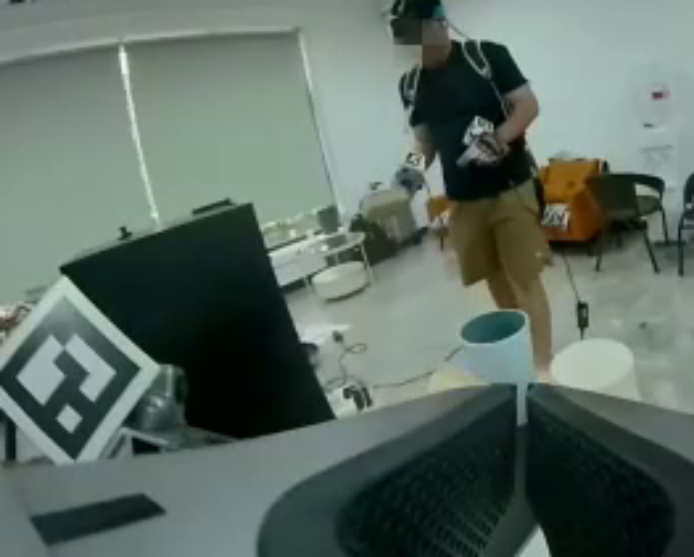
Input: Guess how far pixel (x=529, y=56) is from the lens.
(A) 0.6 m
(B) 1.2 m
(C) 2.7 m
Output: (C) 2.7 m
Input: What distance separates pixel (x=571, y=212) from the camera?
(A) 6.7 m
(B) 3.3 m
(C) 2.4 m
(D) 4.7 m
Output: (C) 2.4 m
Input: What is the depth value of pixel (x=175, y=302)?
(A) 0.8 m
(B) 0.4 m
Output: (A) 0.8 m
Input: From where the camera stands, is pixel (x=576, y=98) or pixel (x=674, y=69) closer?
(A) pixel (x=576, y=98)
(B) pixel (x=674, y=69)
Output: (B) pixel (x=674, y=69)
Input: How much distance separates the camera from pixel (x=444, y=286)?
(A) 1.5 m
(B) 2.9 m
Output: (B) 2.9 m
